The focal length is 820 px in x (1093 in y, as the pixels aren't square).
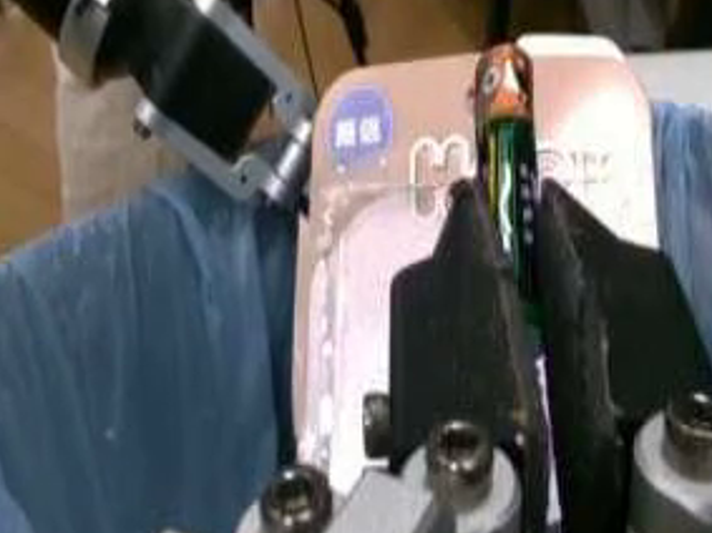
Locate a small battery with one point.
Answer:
(501, 139)

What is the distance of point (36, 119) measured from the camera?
7.034ft

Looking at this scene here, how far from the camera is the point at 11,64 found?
7.740 feet

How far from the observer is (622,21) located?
2060 mm

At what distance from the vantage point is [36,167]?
78.65 inches
